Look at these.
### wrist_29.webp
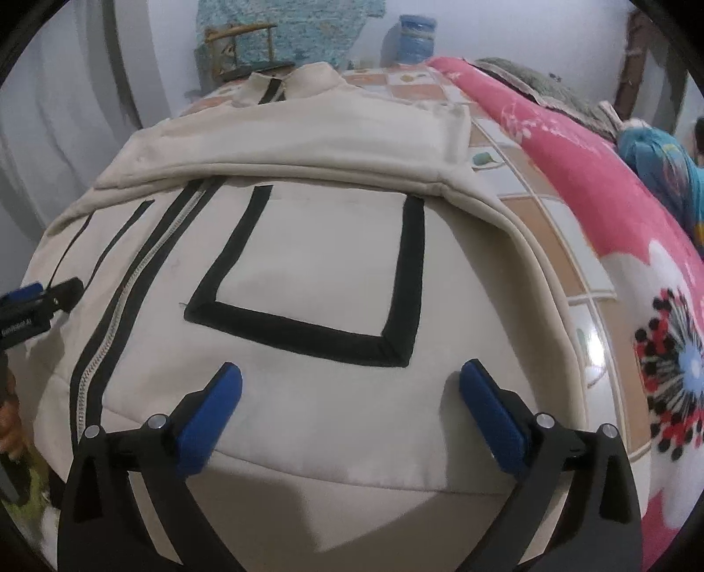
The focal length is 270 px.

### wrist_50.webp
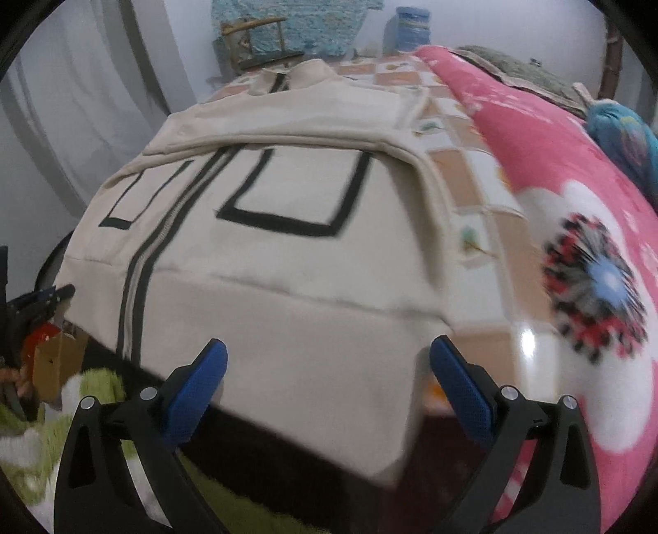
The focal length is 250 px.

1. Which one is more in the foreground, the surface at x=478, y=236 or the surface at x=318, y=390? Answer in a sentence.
Of the surface at x=478, y=236 and the surface at x=318, y=390, the shallower in depth is the surface at x=318, y=390.
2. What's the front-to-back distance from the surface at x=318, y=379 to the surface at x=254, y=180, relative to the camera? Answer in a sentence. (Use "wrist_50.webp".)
The camera's distance to the surface at x=254, y=180 is greater than its distance to the surface at x=318, y=379 by 10.3 centimeters.
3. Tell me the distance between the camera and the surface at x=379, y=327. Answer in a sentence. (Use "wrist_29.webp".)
From where the picture was taken, the surface at x=379, y=327 is about 12.4 centimeters away.
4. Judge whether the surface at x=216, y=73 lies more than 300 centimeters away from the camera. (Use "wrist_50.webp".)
no
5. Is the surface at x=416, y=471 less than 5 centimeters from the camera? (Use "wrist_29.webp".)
no
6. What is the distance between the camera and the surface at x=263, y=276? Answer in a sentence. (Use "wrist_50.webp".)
The surface at x=263, y=276 lies at roughly 16.8 centimeters from the camera.
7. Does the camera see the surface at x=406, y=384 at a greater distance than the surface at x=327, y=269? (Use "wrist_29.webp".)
no
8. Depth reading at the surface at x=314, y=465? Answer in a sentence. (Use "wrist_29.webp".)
Looking through the camera, the surface at x=314, y=465 is about 8.7 centimeters away.
